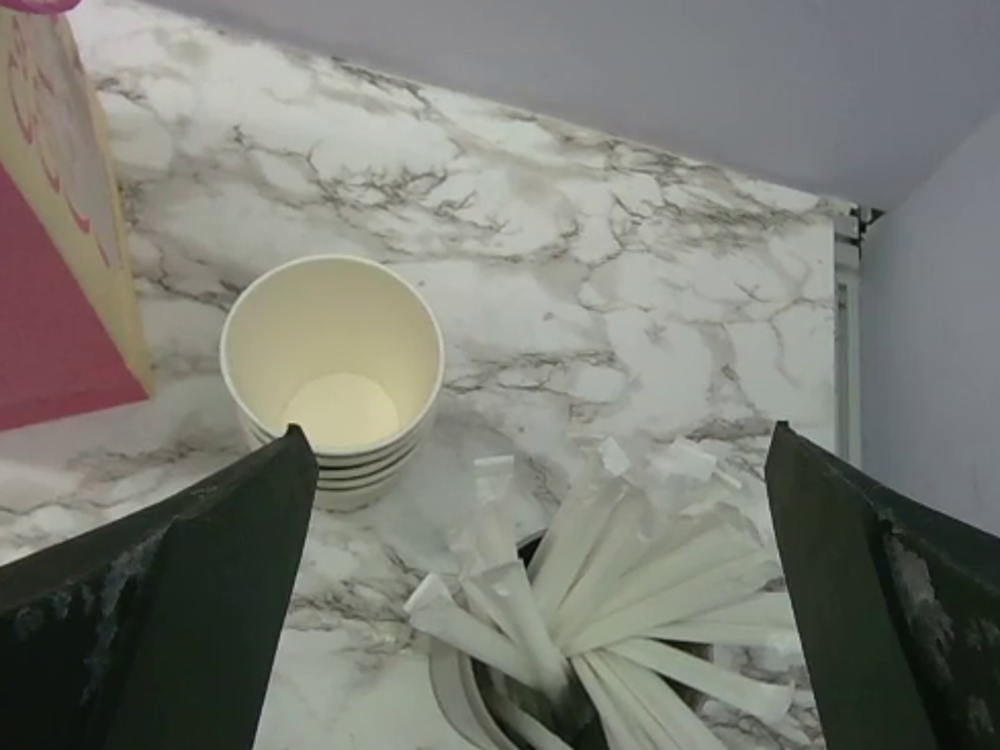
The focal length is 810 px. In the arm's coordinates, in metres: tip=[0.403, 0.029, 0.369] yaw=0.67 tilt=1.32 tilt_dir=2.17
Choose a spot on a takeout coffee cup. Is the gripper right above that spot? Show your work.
Takeout coffee cup: pixel (330, 346)
Where the gripper would land: (448, 586)
Offset right in the image ≈ -0.055 m
Offset up in the image ≈ 0.128 m
Image right, in the arm's axes = (cos(yaw), sin(yaw)) = (cos(0.67), sin(0.67)) = (0.784, 0.621)
Image up, in the arm's axes = (-sin(yaw), cos(yaw)) = (-0.621, 0.784)
Move = offset right * image right + offset up * image up = -0.055 * (0.784, 0.621) + 0.128 * (-0.621, 0.784) = (-0.123, 0.066) m
Target = tip + move = (0.403, 0.029) + (-0.123, 0.066) = (0.280, 0.095) m
Length of the move = sqrt((-0.123)^2 + 0.066^2) = 0.140 m
Lined up (within 0.02 m)? 0.140 >= 0.02, so no
